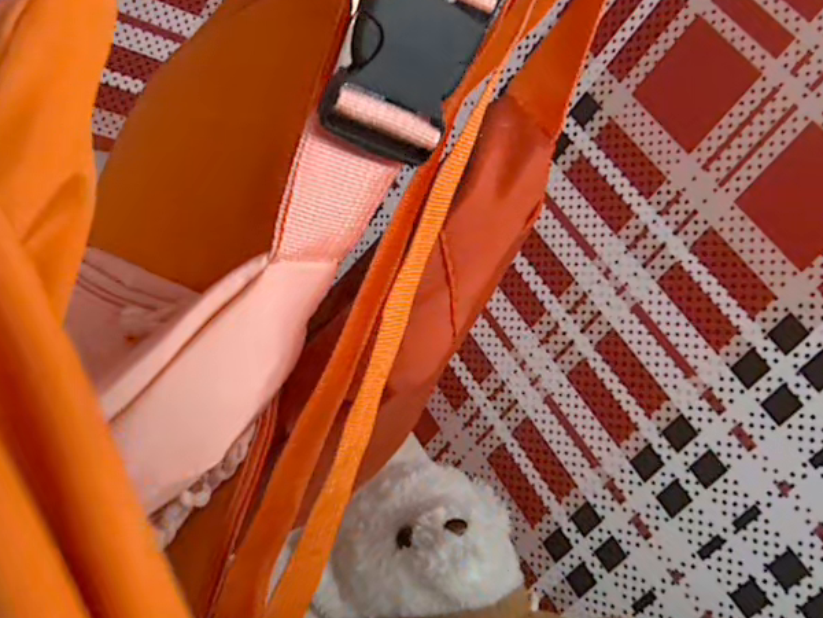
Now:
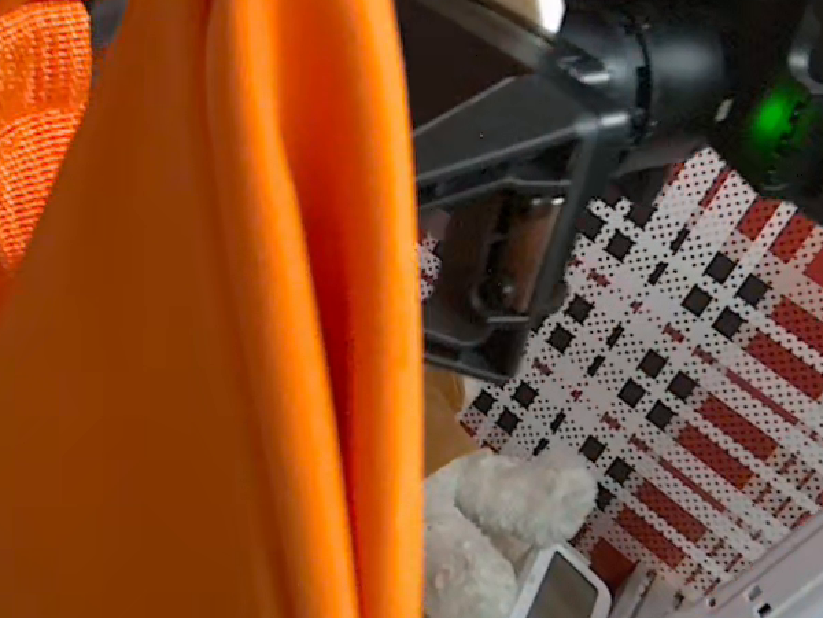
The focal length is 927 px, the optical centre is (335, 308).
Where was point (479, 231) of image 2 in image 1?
moved
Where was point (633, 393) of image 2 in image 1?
out of view
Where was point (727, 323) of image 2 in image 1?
out of view
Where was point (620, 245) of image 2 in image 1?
out of view
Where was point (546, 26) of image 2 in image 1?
out of view
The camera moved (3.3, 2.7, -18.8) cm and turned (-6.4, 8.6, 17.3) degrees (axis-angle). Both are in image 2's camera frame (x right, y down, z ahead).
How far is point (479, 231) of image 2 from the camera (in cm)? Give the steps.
Match in image 1: it moved, so can't triangulate
Depth by eye ~ 21.0 cm
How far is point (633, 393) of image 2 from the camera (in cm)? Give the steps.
Match in image 1: out of view, so can't triangulate
Depth by eye ~ 84.4 cm
